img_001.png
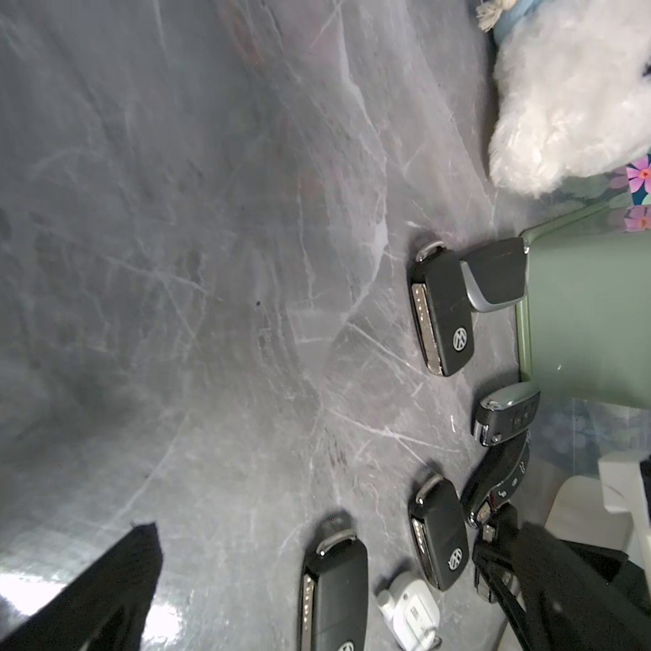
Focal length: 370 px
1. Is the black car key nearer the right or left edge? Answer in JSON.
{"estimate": "right"}
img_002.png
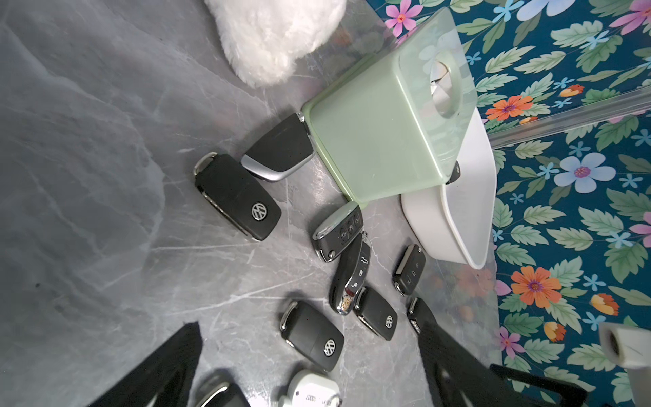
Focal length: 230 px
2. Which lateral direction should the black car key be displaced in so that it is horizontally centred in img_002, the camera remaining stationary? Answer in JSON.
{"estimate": "right"}
